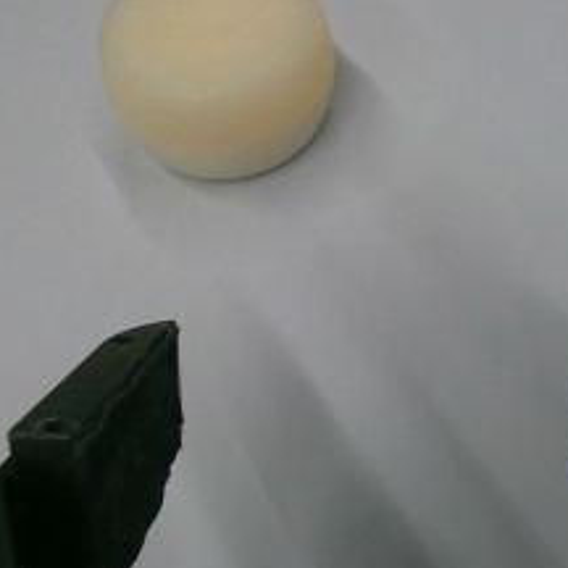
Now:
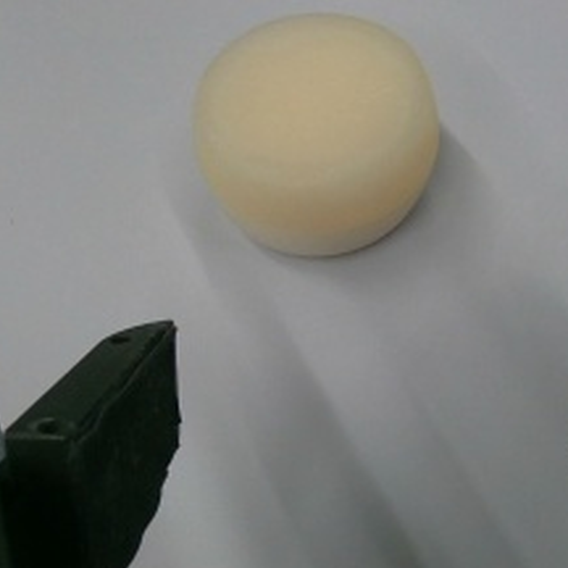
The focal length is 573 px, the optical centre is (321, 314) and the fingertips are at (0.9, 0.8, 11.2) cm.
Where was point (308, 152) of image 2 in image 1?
[205, 67]
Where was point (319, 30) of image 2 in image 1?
out of view
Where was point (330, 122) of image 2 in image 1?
[223, 37]
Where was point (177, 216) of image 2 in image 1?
[98, 158]
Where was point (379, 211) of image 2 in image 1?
[281, 124]
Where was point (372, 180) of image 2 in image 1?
[268, 90]
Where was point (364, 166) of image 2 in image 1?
[259, 77]
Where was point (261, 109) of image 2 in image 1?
[159, 31]
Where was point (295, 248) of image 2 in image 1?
[207, 171]
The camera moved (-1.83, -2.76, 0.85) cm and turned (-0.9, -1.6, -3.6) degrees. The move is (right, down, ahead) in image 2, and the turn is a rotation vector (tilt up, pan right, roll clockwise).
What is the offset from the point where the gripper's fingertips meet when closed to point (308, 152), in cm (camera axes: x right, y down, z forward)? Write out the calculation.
Match in image 1: (205, 67)
Lens distortion: small
Corrected for the turn = (205, 67) rotated by (0.9, 1.6, 3.6) degrees = (237, 51)
Parallax in y = 51 - 152 = -101 px
Pixels from centre = 51 - 314 = -263 px
Depth = (focal length * move down - pixels from centre * move ahead) / parallax = (573 * (-2.76) - (-263) * 0.85) / (-101) = (-1581.48 - (-223.55)) / (-101) = -1357.93 / (-101) = 13.4 cm
Right of the camera = (x - centre x) * depth / focal length = (308 - 321) * 13.4 / 573 = -0.3 cm
Down from the camera = (y - centre y) * depth / focal length = (152 - 314) * 13.4 / 573 = -3.8 cm
From the fingertips = (right, down, depth) - fingertips = (-0.3, -3.8, 13.4) - (0.9, 0.8, 11.2) = (-1.2, -4.6, 2.2) cm
Between the fingers? no
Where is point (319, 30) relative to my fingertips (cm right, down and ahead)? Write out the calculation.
Match in image 1: out of view, so can't triangulate
Depth: about 14.9 cm
Right of the camera = (x - centre x) * depth / focal length = (319 - 321) * 14.9 / 573 = -0.1 cm
Down from the camera = (y - centre y) * depth / focal length = (30 - 314) * 14.9 / 573 = -7.4 cm
From the fingertips = (right, down, depth) - fingertips = (-0.1, -7.4, 14.9) - (0.9, 0.8, 11.2) = (-1.0, -8.2, 3.7) cm
Between the fingers? no
